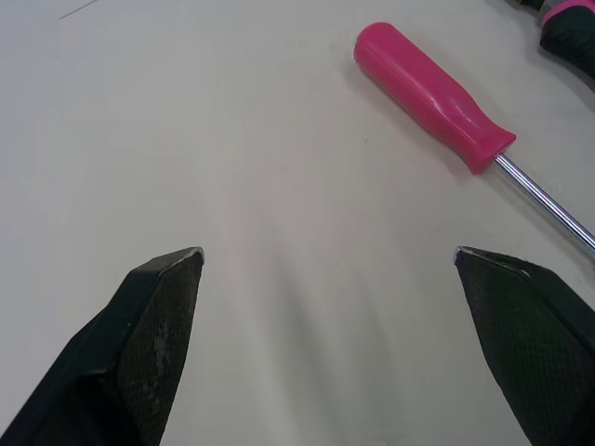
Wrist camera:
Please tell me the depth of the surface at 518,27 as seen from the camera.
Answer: 0.173 m
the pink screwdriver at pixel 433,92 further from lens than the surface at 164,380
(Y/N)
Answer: Y
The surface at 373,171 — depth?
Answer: 0.167 m
